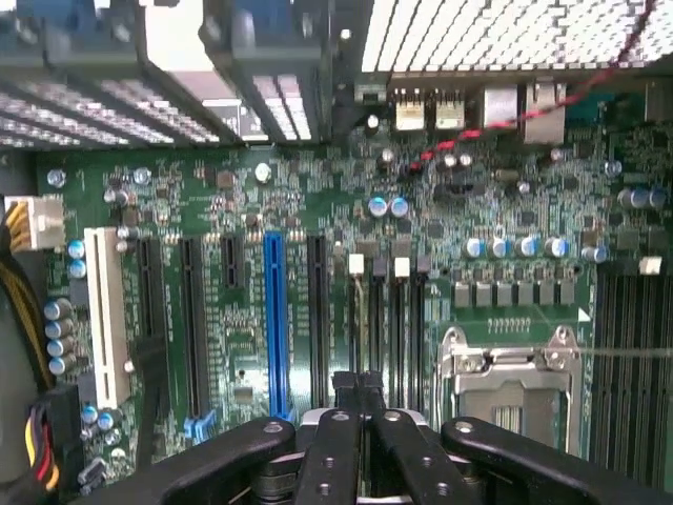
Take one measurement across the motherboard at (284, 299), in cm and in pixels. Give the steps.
True size ≈ 27.4 cm
Opposite edges: (45, 312), (597, 284)
Size in the image = √((597 − 45)² + (312 − 284)²) = 553 px
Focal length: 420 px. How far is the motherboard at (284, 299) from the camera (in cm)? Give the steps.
Distance = focal length × true size ÷ size in the image = 420 × 27.4 ÷ 553 = 20.8 cm
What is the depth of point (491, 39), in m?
0.14
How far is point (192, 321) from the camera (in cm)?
20.2
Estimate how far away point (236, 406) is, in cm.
21.3
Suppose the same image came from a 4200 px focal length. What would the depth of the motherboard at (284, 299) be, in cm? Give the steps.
Distance = focal length × true size ÷ size in the image = 4200 × 27.4 ÷ 553 = 208.1 cm
